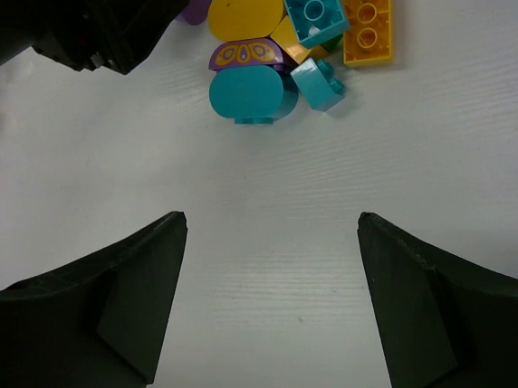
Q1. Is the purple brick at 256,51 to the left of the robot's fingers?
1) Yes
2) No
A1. 1

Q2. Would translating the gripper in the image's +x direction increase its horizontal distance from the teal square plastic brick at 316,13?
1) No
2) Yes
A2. 1

